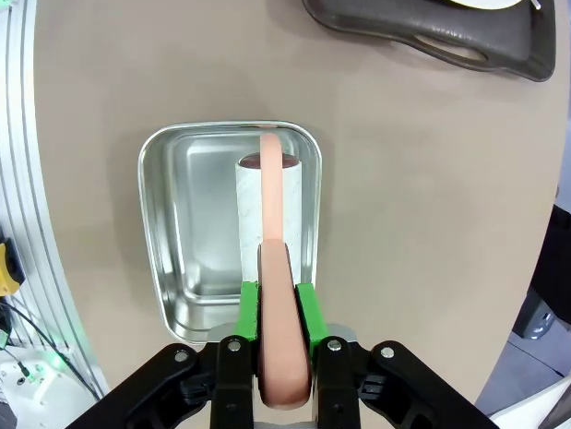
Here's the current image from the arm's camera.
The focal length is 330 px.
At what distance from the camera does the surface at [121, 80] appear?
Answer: Roughly 24.0 centimetres.
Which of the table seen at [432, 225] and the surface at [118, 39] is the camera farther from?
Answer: The table seen at [432, 225] is deeper.
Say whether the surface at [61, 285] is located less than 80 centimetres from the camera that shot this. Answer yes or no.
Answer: Yes
